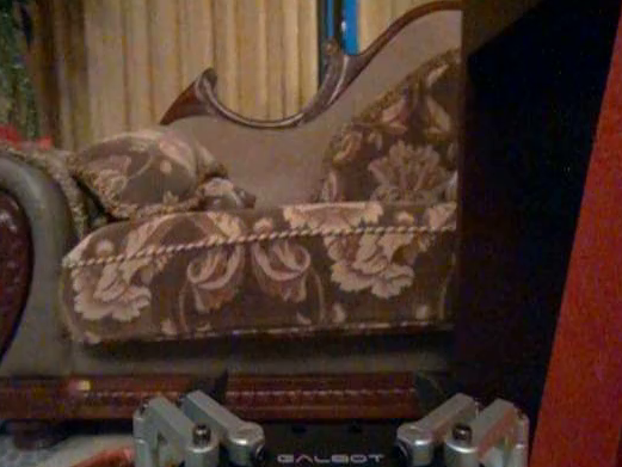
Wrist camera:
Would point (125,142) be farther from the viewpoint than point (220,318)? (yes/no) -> yes
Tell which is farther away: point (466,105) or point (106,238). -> point (106,238)
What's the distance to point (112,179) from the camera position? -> roughly 1009 mm
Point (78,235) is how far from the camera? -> roughly 990 mm
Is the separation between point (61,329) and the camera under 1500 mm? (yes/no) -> yes
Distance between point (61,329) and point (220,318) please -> roughly 446 mm
